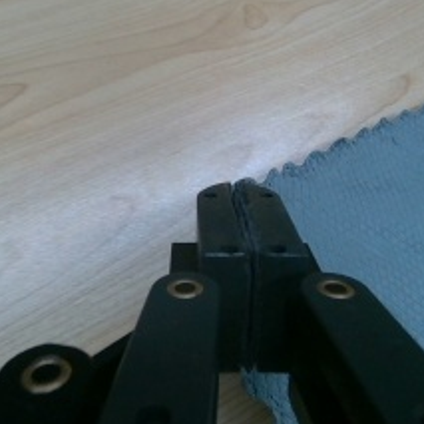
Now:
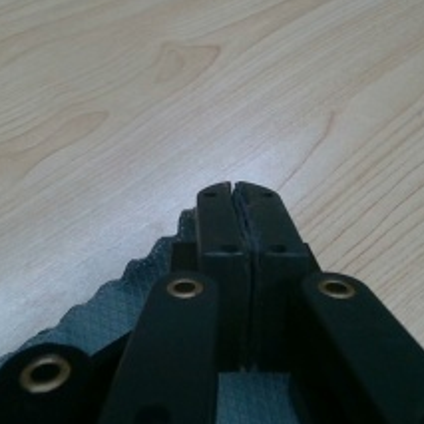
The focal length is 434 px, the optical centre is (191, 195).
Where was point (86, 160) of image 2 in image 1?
[340, 18]
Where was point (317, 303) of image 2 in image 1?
on the gripper
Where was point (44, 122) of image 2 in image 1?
out of view
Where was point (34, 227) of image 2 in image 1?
[304, 61]
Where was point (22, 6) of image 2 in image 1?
out of view
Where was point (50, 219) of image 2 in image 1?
[316, 58]
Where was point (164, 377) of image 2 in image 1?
on the gripper
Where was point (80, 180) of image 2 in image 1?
[337, 32]
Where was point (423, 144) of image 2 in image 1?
out of view
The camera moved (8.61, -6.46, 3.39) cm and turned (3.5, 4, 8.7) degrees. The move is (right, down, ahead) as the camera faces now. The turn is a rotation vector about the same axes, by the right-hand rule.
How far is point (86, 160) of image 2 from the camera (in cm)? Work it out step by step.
Same point in image 1: (340, 18)
Lens distortion: small
With the camera's turn undone = (340, 18) rotated by (-3.5, -4, -8.7) degrees = (279, 34)
Disparity in x = 279 - 86 = 193 px
Pixels from centre = 279 - 191 = 88 px
Depth = (focal length * move right - pixels from centre * move ahead) / disparity = (434 * 8.61 - 88 * 3.39) / 193 = (3736.74 - 298.32) / 193 = 3438.42 / 193 = 17.8 cm
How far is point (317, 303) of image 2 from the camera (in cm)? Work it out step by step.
Same point in image 1: it moves with the camera, so can't triangulate
Depth ~ 6.8 cm
